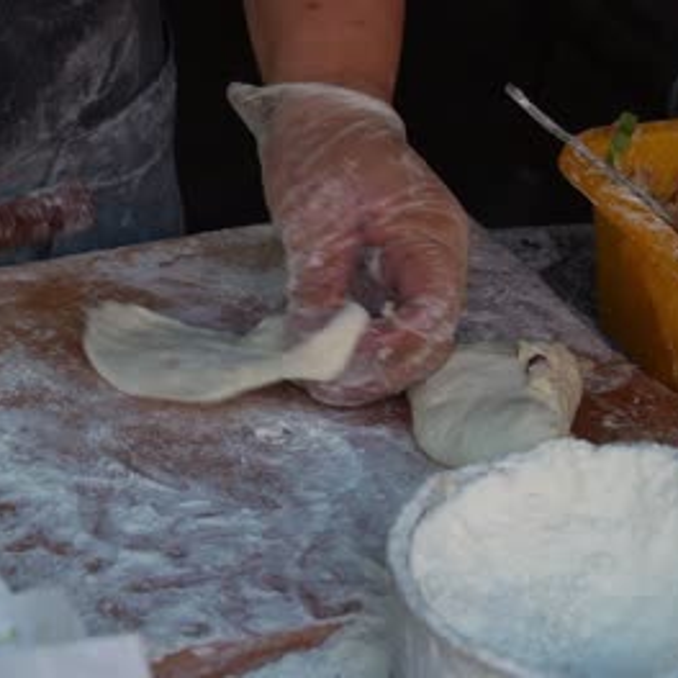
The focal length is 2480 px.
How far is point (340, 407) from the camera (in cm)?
132.0
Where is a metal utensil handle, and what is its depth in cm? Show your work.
Position in the image: (586, 152)
Edges: (507, 88), (671, 222)
Apparent size = sqrt((671 - 507)^2 + (222 - 88)^2) = 212 px
Physical size ≈ 11.5 cm
Distance = focal length * physical size / apparent size = 2480 * 11.5 / 212 = 134.5 cm
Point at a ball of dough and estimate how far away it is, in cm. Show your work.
Position in the image: (496, 401)
Edges: (414, 427), (579, 373)
Apparent size = sqrt((579 - 414)^2 + (427 - 373)^2) = 174 px
Physical size ≈ 8.9 cm
Distance = focal length * physical size / apparent size = 2480 * 8.9 / 174 = 126.9 cm
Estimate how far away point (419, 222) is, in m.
1.347
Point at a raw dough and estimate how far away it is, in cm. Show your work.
Position in the image: (211, 353)
Edges: (86, 353), (350, 353)
Apparent size = 350 - 86 = 264 px
Physical size ≈ 14.2 cm
Distance = focal length * physical size / apparent size = 2480 * 14.2 / 264 = 133.4 cm
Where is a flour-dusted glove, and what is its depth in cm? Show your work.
Position in the image: (360, 229)
Edges: (301, 83), (419, 378)
Apparent size = sqrt((419 - 301)^2 + (378 - 83)^2) = 318 px
Physical size ≈ 17.4 cm
Distance = focal length * physical size / apparent size = 2480 * 17.4 / 318 = 135.7 cm
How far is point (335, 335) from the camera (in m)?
1.300
